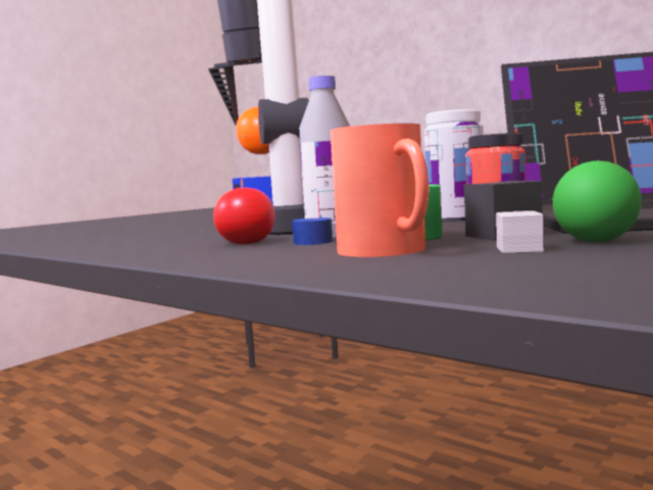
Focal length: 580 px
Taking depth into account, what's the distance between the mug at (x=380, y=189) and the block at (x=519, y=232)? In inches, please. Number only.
4.5
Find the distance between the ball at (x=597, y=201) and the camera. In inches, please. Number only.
17.8
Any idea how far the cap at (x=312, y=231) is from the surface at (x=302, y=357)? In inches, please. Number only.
87.0
